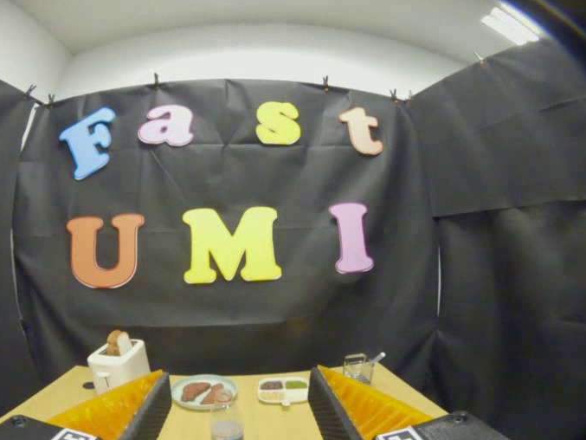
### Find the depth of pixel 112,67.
1019 mm

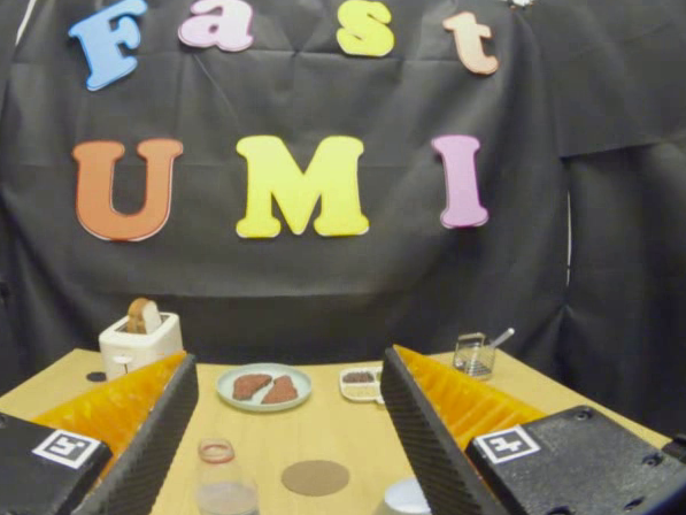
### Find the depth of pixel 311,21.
888 mm

